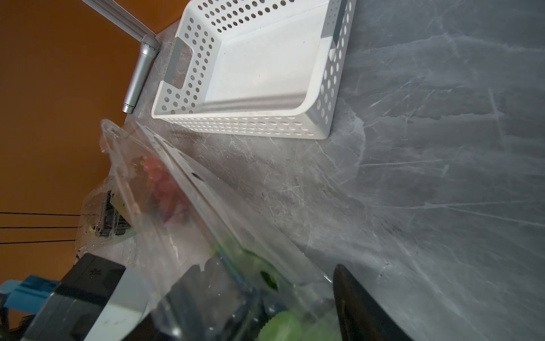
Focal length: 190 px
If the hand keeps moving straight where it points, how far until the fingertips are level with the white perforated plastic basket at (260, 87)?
Approx. 27.0 centimetres.

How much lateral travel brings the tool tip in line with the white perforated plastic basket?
Estimate: 1.3 centimetres left.

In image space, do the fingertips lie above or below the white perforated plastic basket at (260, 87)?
In the picture, the fingertips are below the white perforated plastic basket at (260, 87).

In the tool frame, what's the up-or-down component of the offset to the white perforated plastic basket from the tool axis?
It's 5.7 centimetres up.

